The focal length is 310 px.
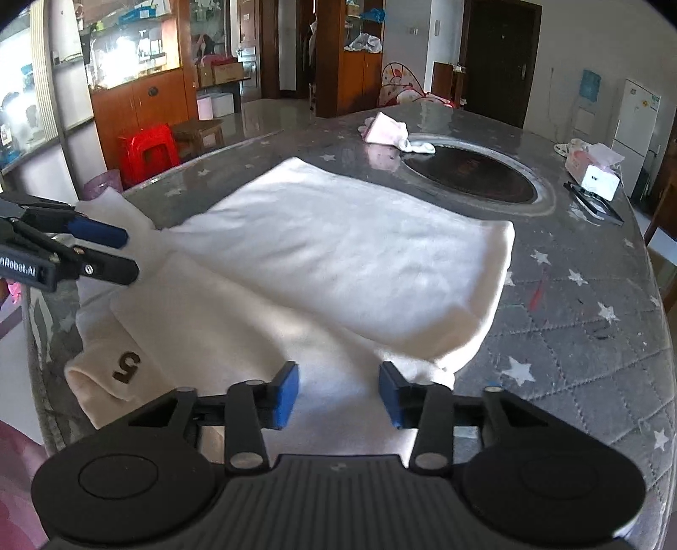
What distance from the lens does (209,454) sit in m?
0.12

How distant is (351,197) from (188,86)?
2159 millimetres

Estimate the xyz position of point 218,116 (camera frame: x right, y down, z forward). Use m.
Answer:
(-1.510, -2.237, 3.332)

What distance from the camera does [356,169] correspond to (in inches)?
15.93

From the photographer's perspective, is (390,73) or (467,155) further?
(390,73)

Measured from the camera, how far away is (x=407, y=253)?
0.26 m

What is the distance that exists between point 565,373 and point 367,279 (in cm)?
16.8

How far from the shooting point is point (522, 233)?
0.31m

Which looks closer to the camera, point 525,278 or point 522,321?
point 522,321

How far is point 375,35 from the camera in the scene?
284.1 cm

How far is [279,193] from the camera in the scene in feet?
1.08

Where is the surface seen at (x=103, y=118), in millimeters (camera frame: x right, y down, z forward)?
(-1411, -1048, 1276)

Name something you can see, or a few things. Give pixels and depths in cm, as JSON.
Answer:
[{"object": "grey star-patterned table", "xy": [592, 339], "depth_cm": 19.9}, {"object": "cream garment", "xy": [338, 254], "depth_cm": 25.5}]

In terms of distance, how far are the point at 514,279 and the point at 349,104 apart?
3.59 m

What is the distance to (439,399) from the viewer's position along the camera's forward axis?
82mm

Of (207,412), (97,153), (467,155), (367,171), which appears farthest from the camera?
(97,153)

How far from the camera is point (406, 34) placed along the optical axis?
2707 mm

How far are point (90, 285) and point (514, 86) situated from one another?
4706 millimetres
